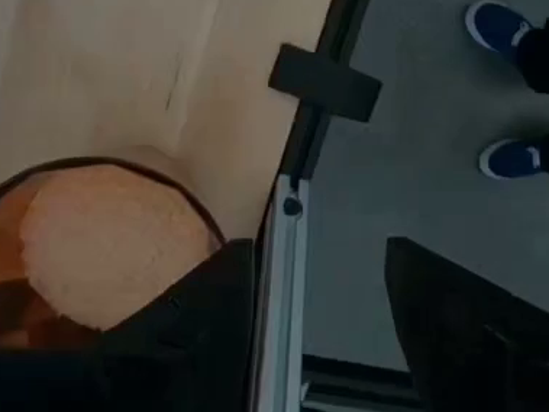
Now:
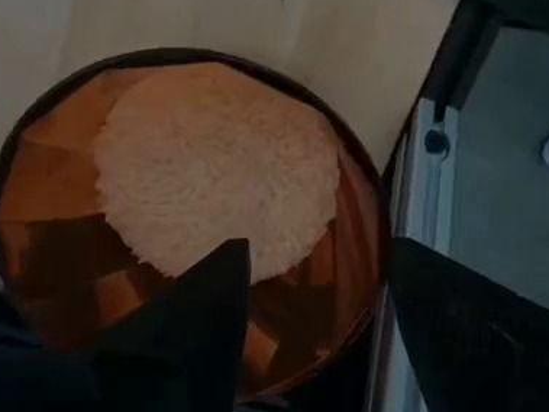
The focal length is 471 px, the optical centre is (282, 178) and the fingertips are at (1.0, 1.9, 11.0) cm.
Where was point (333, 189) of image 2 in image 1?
[205, 246]
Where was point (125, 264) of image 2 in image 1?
[44, 316]
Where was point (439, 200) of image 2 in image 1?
[296, 251]
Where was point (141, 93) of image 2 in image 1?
[55, 182]
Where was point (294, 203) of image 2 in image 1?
[176, 257]
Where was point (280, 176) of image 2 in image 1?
[162, 236]
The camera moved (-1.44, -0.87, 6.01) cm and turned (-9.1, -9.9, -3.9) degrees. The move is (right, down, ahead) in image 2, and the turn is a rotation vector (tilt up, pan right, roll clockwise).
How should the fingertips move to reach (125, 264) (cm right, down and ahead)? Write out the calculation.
Match in image 1: (44, 316)
Lens distortion: small
Corrected for the turn = (44, 316) rotated by (9.1, 9.9, 3.9) degrees = (139, 219)
Parallax in y = 219 − 264 = -45 px
Pixels from centre = 219 − 178 = 41 px
Depth = (focal length × move down − pixels from centre × move ahead) / parallax = (471 × (-0.87) − 41 × 6.01) / (-45) = (-409.77 − 246.41) / (-45) = -656.18 / (-45) = 14.6 cm
Right of the camera = (x − centre x) × depth / focal length = (125 − 282) × 14.6 / 471 = -4.9 cm
Down from the camera = (y − centre y) × depth / focal length = (264 − 178) × 14.6 / 471 = 2.7 cm
From the fingertips = (right, down, depth) − fingertips = (-4.9, 2.7, 14.6) − (1.0, 1.9, 11.0) = (-5.9, 0.8, 3.6) cm
Between the fingers? no
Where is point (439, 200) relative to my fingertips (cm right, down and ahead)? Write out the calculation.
Match in image 1: (296, 251)
Lens distortion: small
Corrected for the turn = (296, 251) rotated by (9.1, 9.9, 3.9) degrees = (376, 180)
Parallax in x = 376 − 439 = -63 px
Pixels from centre = 376 − 282 = 94 px
Depth = (focal length × move right − pixels from centre × move ahead) / parallax = (471 × (-1.44) − 94 × 6.01) / (-63) = (-678.24 − 564.94) / (-63) = -1243.18 / (-63) = 19.7 cm
Right of the camera = (x − centre x) × depth / focal length = (439 − 282) × 19.7 / 471 = 6.6 cm
Down from the camera = (y − centre y) × depth / focal length = (200 − 178) × 19.7 / 471 = 0.9 cm
From the fingertips = (right, down, depth) − fingertips = (6.6, 0.9, 19.7) − (1.0, 1.9, 11.0) = (5.6, -1.0, 8.7) cm
Between the fingers? no
